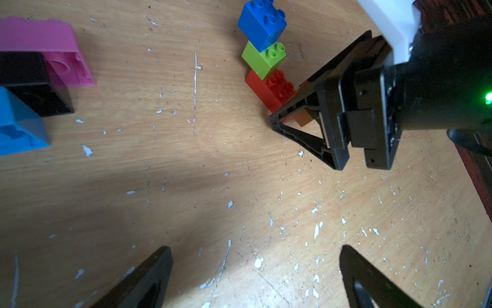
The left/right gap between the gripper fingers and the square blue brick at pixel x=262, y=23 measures 1 centimeter right.
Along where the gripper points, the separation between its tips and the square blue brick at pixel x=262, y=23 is 12 centimeters.
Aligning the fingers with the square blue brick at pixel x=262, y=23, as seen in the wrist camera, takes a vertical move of 12 centimeters up.
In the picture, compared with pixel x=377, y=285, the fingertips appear higher.
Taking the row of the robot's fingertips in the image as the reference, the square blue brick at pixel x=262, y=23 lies above it.
